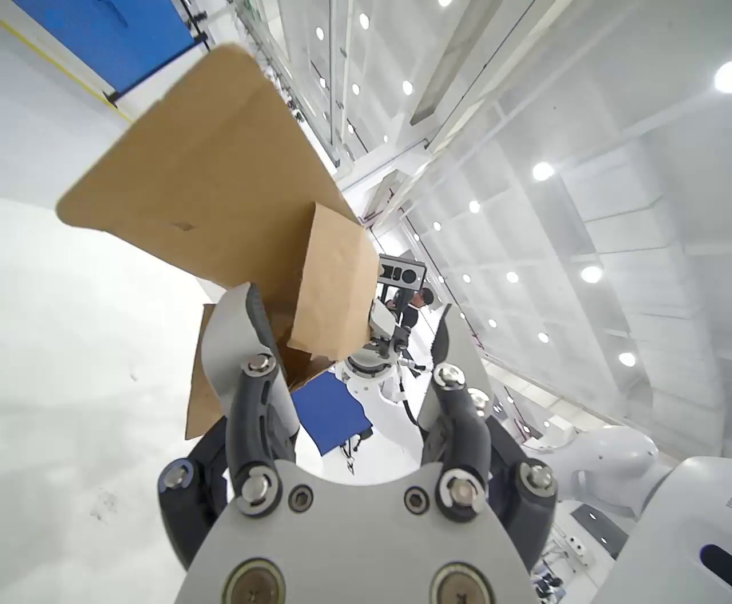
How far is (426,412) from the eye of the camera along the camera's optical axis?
8.6 centimetres

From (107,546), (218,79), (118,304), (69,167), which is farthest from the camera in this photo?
(69,167)

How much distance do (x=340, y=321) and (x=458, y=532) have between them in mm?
104

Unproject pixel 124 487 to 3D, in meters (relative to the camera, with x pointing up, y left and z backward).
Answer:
(-0.153, 0.200, -0.220)

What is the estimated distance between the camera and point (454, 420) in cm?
7.4

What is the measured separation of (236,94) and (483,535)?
5.33 inches

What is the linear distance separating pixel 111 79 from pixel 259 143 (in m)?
3.821

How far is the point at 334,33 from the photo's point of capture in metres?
4.521

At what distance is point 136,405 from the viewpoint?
0.280 m

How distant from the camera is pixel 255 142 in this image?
100 millimetres

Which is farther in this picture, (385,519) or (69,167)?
(69,167)

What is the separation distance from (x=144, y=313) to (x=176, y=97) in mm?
389

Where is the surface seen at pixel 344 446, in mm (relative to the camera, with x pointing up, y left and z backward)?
(-1554, 135, -3083)

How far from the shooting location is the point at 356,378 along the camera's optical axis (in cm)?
38.6

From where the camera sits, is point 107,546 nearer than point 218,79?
No

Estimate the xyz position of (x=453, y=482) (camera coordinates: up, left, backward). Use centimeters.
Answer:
(-3.9, -2.2, -6.0)

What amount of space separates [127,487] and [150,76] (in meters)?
3.926

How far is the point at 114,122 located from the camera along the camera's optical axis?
2.387 m

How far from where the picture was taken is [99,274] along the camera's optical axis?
334 mm

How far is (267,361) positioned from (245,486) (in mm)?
37

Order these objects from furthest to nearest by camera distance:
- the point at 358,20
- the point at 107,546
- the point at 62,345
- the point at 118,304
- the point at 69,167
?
1. the point at 358,20
2. the point at 69,167
3. the point at 118,304
4. the point at 62,345
5. the point at 107,546

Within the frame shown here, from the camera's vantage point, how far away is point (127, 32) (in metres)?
2.055

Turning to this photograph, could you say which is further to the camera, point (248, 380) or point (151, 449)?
point (151, 449)
